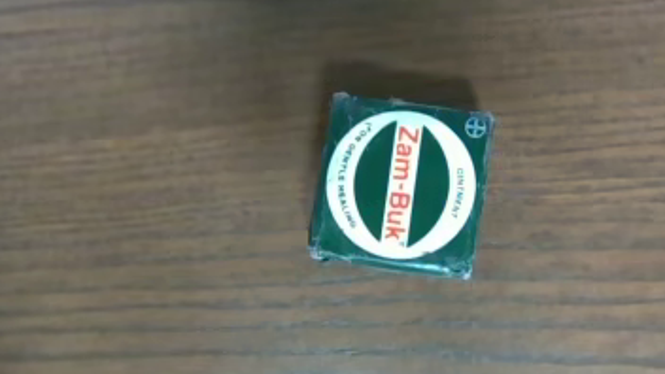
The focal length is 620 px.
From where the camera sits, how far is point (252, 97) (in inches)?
10.48

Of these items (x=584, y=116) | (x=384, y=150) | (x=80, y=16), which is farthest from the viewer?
(x=80, y=16)

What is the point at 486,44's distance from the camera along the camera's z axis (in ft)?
0.85

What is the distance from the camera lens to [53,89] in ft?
0.90

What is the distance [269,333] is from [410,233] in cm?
7.6

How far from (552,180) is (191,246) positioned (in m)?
0.15

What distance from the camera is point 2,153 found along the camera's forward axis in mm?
274

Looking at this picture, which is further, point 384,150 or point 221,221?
point 221,221

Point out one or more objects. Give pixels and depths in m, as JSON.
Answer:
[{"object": "little green tin", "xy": [403, 184], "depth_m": 0.231}]

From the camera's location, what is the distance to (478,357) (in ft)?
0.81

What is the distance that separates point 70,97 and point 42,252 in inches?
2.68

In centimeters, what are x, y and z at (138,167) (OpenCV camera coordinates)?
(-8.3, -0.8, 26.7)

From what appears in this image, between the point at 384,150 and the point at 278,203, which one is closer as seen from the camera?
the point at 384,150

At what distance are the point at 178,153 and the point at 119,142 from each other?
2.6 centimetres

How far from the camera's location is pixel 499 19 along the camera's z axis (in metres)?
0.26

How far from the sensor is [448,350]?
0.811 feet

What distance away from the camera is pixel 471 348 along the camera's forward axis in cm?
24.7

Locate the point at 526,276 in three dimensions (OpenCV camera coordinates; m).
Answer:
(0.080, 0.037, 0.248)
